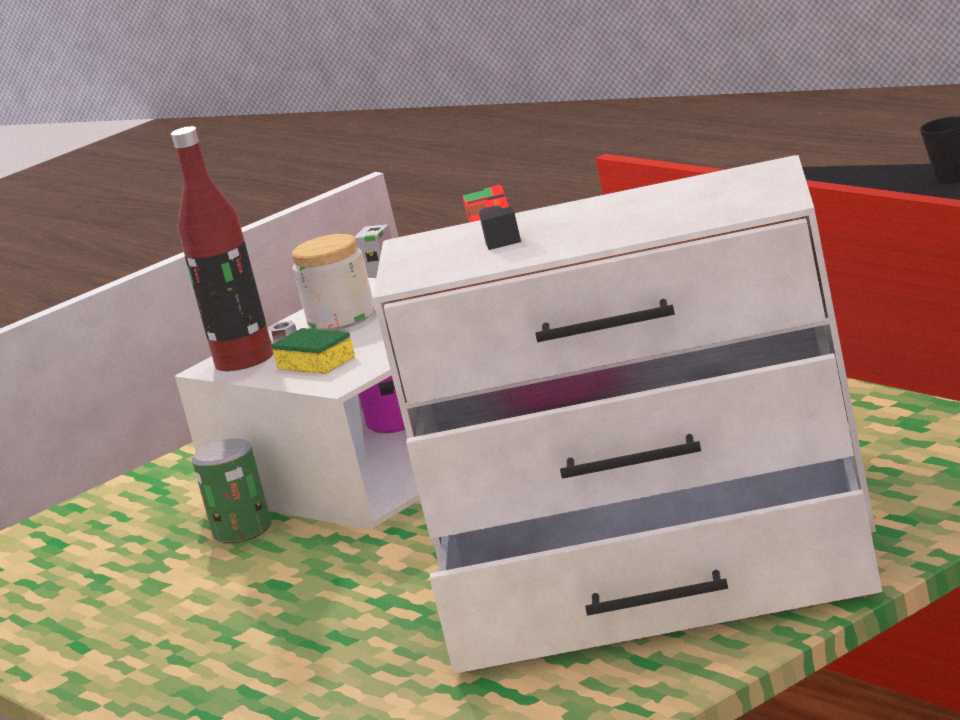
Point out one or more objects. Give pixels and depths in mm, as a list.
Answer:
- jar [332, 282]: 3507 mm
- sponge [313, 350]: 3378 mm

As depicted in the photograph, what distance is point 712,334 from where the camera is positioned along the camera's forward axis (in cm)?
294.0

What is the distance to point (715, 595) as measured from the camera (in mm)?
2868

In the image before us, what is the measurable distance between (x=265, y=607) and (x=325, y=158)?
4.483 m

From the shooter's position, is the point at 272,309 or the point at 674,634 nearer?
the point at 674,634

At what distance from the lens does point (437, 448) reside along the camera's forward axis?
2.902m

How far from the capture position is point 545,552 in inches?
112.77

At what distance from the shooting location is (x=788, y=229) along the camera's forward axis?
2899mm

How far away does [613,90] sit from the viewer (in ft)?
24.618

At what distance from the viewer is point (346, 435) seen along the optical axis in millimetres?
3306

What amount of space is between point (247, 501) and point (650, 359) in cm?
64.6

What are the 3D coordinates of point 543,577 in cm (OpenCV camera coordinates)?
(6.5, 22.2, 286.6)

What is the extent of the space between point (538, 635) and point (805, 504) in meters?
0.306

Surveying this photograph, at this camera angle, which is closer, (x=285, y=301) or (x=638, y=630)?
(x=638, y=630)

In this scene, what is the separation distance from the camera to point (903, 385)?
377.1 cm

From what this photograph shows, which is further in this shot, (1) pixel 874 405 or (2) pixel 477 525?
(1) pixel 874 405

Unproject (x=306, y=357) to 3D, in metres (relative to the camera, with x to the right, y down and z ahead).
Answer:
(-0.209, -0.003, 3.392)

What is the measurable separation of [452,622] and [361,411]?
86.6 centimetres
